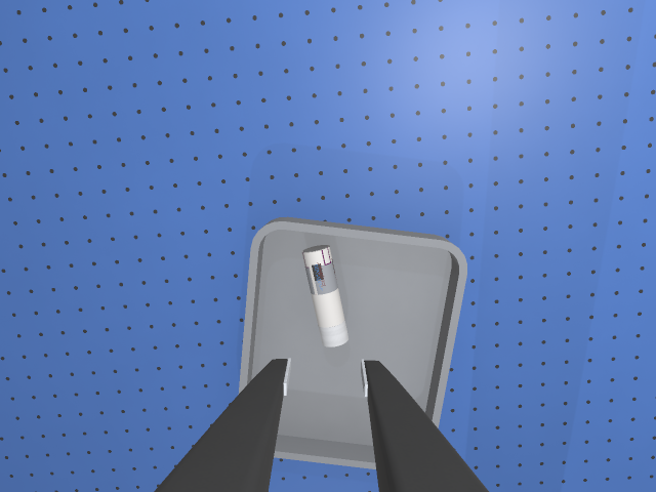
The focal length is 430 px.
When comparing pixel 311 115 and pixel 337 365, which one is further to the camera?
pixel 337 365

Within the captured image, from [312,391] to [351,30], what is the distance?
24.0 cm

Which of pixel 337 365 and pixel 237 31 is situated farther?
pixel 337 365

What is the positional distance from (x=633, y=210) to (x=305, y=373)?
244 mm

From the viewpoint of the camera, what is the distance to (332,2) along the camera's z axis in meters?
0.257

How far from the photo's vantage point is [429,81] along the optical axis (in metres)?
0.264

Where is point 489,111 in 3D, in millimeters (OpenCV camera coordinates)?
(101, -84, 267)

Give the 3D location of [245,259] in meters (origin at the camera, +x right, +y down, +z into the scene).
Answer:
(-0.056, 0.009, 0.289)

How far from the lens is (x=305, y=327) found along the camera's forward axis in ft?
0.966

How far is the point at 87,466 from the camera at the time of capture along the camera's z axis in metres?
0.324

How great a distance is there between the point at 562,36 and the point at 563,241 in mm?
127

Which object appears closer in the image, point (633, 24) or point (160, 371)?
point (633, 24)

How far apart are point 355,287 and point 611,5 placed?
0.755 feet

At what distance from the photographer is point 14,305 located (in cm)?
29.9

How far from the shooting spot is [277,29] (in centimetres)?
26.0

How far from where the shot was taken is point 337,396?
304 mm

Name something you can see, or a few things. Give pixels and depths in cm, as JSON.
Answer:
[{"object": "battery", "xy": [325, 295], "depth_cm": 27.0}, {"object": "tray", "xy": [380, 323], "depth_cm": 29.3}]

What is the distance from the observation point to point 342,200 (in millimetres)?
280
